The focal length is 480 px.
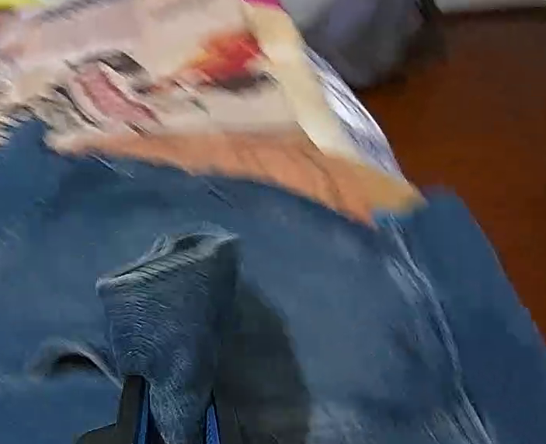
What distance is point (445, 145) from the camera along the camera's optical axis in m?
1.185

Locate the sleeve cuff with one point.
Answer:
[176,290]

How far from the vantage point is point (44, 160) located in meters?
0.260

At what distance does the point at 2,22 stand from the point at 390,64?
101.7 cm

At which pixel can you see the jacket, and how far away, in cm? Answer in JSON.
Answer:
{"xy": [456, 383], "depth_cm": 17.3}

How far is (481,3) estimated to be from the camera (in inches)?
65.88

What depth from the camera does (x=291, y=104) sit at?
466mm

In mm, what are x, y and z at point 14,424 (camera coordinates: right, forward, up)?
(-99, 155, -79)

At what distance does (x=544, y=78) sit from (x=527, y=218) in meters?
0.727

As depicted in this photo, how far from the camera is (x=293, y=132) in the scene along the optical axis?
398mm

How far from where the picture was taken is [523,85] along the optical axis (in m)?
1.375

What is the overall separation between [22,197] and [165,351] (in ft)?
0.665

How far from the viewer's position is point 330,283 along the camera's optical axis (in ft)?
0.703

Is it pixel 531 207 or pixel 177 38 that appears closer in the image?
pixel 177 38

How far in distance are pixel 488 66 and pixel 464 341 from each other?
155.5 cm

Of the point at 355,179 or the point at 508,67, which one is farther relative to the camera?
the point at 508,67

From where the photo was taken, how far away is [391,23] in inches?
49.99

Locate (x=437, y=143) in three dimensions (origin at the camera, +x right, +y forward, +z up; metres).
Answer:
(0.434, 1.190, 0.208)

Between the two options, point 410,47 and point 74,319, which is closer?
point 74,319
